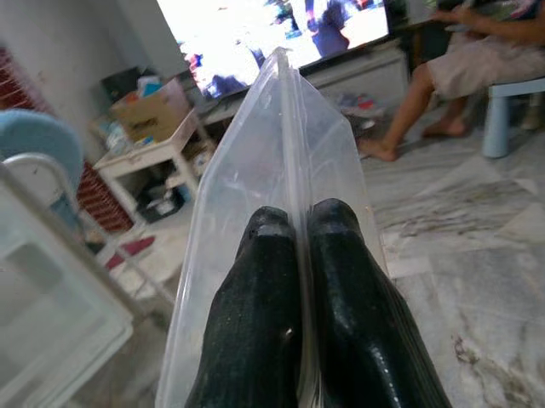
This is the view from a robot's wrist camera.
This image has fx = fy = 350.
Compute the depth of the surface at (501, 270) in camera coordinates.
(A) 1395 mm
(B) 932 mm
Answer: (B)
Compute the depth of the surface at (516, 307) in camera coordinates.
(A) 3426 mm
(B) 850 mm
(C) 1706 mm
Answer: (B)
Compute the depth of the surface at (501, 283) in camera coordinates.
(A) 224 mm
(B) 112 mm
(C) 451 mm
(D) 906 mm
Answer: (D)
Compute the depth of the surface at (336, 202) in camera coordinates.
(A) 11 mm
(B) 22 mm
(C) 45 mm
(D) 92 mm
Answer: (D)
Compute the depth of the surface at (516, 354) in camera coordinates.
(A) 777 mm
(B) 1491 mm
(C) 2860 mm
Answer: (A)
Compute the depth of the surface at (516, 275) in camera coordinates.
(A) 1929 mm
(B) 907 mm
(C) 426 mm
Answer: (B)
